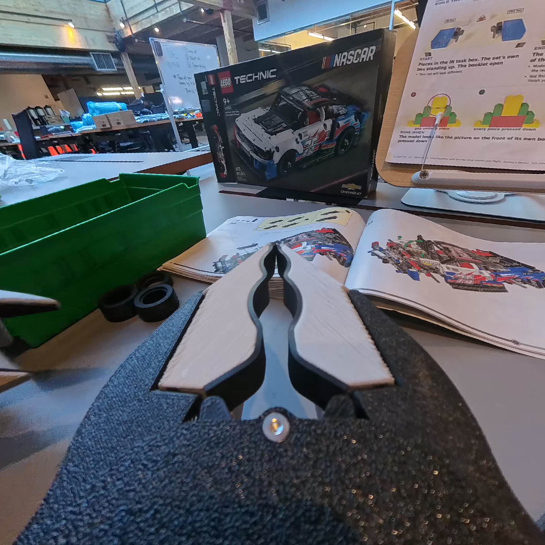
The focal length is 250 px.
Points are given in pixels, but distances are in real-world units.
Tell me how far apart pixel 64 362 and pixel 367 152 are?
53.9cm

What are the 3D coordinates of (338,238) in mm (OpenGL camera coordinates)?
(87, 44, -313)

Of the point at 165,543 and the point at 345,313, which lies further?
the point at 345,313

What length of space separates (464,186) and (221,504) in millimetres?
451

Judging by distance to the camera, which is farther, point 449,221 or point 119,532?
point 449,221

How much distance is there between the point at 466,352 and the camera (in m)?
0.201

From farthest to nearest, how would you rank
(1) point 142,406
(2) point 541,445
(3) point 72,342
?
(3) point 72,342, (2) point 541,445, (1) point 142,406

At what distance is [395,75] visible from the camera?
1.244 ft

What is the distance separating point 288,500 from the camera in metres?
0.042

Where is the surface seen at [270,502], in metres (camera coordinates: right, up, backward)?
(0.000, -0.039, -0.042)

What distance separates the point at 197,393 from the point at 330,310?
0.162 ft

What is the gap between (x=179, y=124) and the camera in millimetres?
3163

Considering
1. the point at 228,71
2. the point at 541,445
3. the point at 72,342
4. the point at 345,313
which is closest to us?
the point at 345,313

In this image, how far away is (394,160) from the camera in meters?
0.385

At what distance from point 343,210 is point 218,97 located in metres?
0.468

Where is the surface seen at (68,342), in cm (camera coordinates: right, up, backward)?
(-21.6, -7.4, -26.8)

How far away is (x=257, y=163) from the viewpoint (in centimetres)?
63.4

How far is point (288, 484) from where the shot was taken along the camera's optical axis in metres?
0.044

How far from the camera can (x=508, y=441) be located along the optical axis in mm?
149

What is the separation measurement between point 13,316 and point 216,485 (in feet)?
0.607

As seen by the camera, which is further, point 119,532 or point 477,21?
point 477,21

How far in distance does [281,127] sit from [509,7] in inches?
14.83

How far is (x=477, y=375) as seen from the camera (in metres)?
0.185
